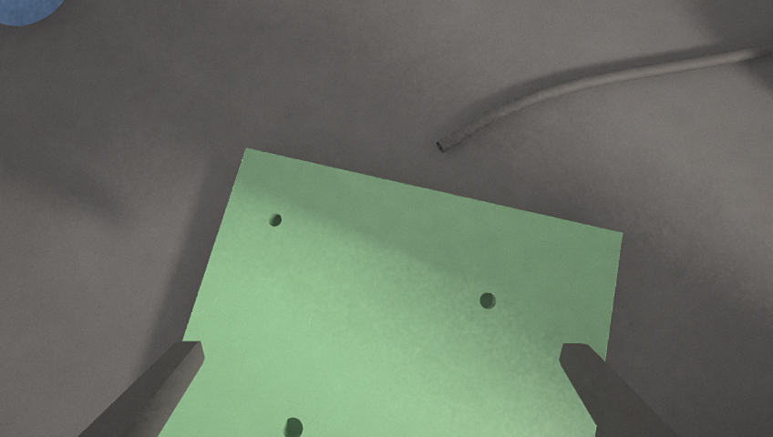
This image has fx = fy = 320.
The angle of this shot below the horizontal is 80°.
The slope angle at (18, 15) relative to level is 90°.
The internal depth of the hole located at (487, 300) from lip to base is 0.5 cm.
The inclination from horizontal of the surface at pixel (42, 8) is 90°.
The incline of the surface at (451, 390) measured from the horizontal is 0°.
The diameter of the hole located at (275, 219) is 0.5 cm.
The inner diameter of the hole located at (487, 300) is 0.6 cm.
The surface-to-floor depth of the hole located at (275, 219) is 0.6 cm.
